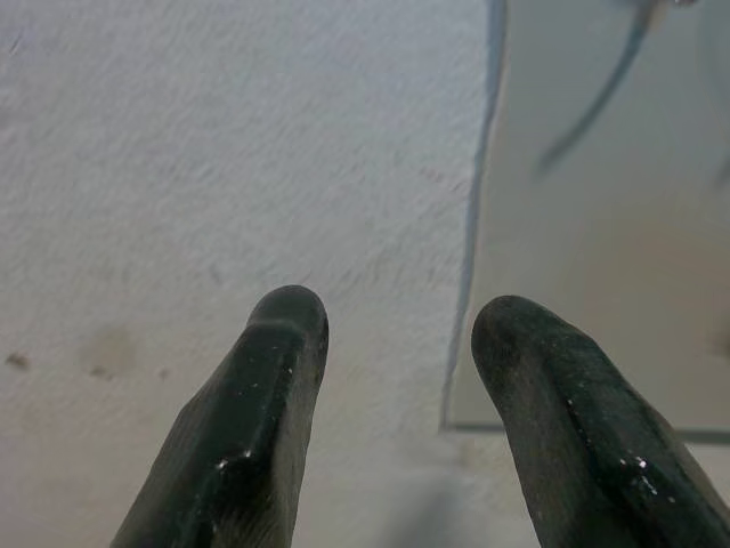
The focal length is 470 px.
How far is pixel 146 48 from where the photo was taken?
0.472 ft

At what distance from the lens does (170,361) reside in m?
0.188

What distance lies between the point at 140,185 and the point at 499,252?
12.9 cm

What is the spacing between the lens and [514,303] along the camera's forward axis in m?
0.093

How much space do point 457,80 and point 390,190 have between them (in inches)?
1.63

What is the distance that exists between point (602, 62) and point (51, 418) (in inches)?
9.78

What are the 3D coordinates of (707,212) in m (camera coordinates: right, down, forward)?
(0.118, -0.022, 0.161)

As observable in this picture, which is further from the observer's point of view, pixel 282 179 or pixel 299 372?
pixel 282 179

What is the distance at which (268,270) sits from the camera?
173 millimetres

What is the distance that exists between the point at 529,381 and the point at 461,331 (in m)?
0.107

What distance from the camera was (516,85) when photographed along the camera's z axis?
5.82 inches

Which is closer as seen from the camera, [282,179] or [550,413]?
[550,413]

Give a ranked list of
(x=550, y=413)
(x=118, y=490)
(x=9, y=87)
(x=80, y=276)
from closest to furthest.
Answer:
(x=550, y=413) < (x=9, y=87) < (x=80, y=276) < (x=118, y=490)

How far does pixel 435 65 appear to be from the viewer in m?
0.147

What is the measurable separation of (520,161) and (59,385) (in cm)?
19.9

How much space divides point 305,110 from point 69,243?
0.322 ft

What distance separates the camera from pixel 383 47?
0.145 m

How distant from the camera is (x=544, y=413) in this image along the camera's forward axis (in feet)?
0.234

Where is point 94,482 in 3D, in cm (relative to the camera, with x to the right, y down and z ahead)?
(-12.4, 9.3, 20.7)

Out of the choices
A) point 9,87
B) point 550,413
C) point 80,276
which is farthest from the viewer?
point 80,276

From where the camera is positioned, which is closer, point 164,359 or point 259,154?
point 259,154

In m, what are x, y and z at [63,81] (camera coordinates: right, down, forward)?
(-0.098, -0.061, 0.146)

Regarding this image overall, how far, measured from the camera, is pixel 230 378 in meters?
0.068
